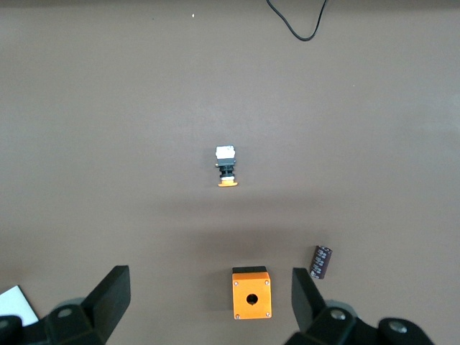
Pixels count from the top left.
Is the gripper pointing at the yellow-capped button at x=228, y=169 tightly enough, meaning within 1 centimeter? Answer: No.
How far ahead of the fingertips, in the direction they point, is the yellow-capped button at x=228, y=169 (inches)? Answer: 15.3 inches.
